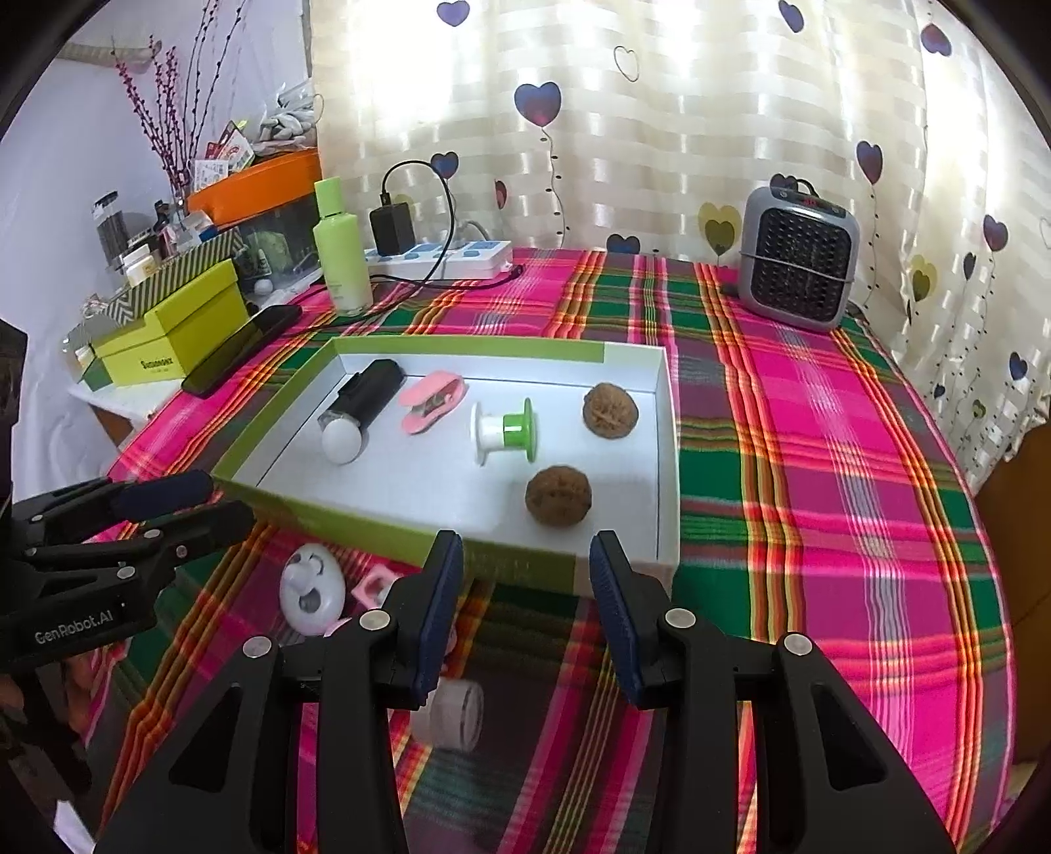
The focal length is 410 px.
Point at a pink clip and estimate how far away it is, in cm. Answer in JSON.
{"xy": [429, 395], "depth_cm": 23.3}
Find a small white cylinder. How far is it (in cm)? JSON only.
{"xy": [454, 713], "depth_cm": 10.8}
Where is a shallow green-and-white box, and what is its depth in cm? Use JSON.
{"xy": [629, 357], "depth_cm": 24.0}
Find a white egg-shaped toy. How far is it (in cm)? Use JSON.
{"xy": [309, 588], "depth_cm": 14.9}
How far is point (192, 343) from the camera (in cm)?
36.2
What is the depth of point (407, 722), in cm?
12.5
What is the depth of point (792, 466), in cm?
20.1
